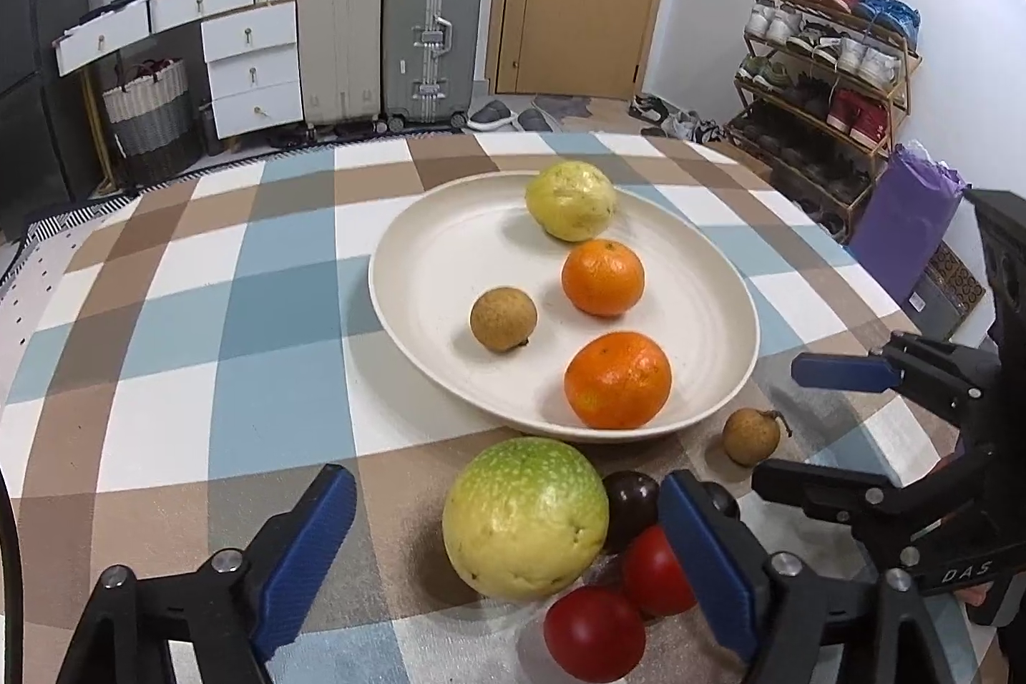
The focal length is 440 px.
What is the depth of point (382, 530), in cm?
14.6
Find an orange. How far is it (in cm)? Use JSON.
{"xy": [618, 382], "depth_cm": 16.1}
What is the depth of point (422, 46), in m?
1.309
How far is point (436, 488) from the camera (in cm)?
16.1
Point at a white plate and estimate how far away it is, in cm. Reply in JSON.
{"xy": [467, 237], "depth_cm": 26.0}
